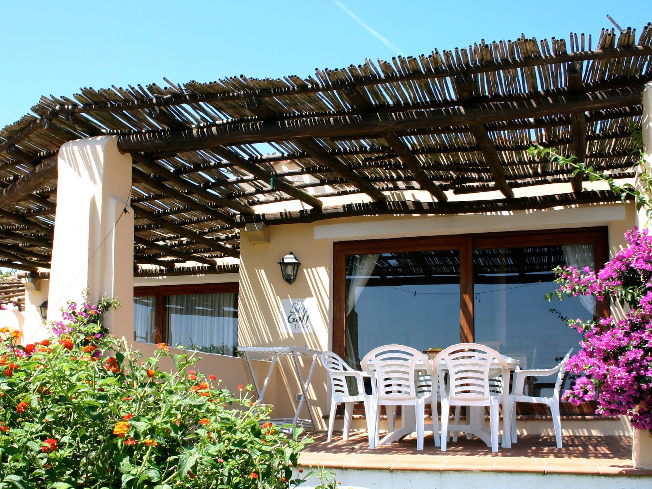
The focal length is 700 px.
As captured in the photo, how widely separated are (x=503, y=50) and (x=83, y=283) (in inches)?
138

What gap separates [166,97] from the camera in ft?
16.7

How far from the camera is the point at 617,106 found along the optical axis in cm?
485

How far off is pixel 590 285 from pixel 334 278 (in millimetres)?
3864

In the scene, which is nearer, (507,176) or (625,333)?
(625,333)

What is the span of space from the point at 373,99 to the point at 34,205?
441 centimetres

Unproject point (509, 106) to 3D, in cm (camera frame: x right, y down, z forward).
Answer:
(129, -96, 497)

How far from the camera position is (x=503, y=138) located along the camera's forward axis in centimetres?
579

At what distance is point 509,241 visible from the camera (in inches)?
296

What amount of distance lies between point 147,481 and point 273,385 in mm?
6143

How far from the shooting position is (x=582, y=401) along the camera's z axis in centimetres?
445

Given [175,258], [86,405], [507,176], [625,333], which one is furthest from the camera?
[175,258]

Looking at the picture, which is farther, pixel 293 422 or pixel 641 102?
pixel 293 422

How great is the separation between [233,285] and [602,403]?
712cm

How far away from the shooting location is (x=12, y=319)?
12.4 metres

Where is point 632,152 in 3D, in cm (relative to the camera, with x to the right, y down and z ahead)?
(260, -78, 605)

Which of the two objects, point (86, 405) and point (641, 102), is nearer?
point (86, 405)

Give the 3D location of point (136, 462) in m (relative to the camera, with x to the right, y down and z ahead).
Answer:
(-0.54, 0.63, 1.97)

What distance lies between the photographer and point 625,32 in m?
4.32

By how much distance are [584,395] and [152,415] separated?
320cm

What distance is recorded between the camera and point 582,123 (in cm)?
533

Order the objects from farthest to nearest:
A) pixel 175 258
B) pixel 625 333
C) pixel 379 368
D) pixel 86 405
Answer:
1. pixel 175 258
2. pixel 379 368
3. pixel 625 333
4. pixel 86 405

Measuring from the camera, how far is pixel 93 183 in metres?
5.55
